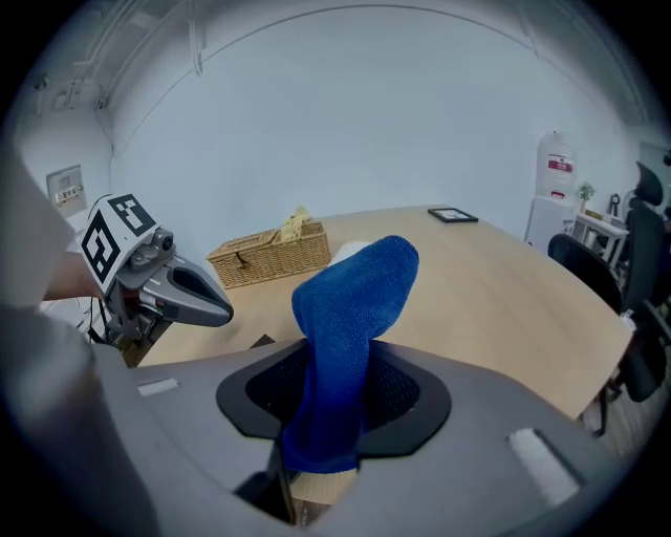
**How much farther off is the point at (267, 250) than the blue terry cloth at (352, 335)? (in centimetres) Answer in JSON.**
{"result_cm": 25.3}

